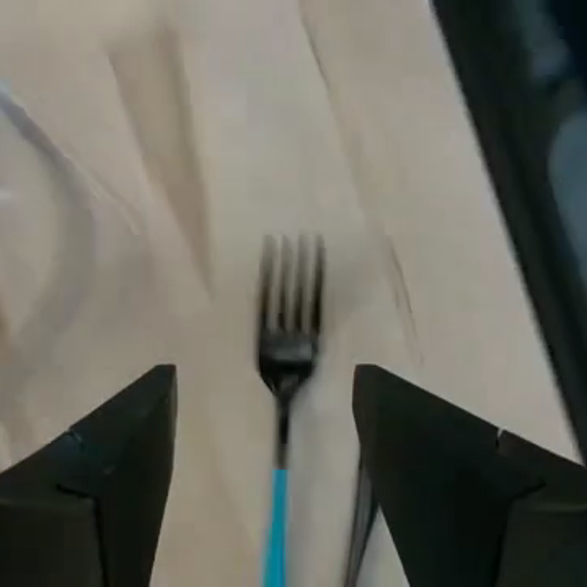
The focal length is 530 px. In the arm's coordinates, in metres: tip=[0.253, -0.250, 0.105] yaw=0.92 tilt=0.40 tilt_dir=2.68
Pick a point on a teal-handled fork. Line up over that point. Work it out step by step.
Teal-handled fork: at (287, 353)
Going straight down, the gripper lands at: (270, 353)
Gap right in the image ≈ 0.007 m
Gap up in the image ≈ 0.000 m
Image right, in the arm's axes = (cos(yaw), sin(yaw)) = (cos(0.92), sin(0.92)) = (0.606, 0.796)
Image up, in the arm's axes = (-sin(yaw), cos(yaw)) = (-0.796, 0.606)
Move = gap right × image right + gap up × image up = 0.007 × (0.606, 0.796) + 0.000 × (-0.796, 0.606) = (0.004, 0.006) m
New position = tip + move = (0.253, -0.250) + (0.004, 0.006) = (0.257, -0.244) m
Length of the move = √(0.004² + 0.006²) = 0.007 m
Already lined up (within 0.02 m)? 0.007 < 0.02, so yes
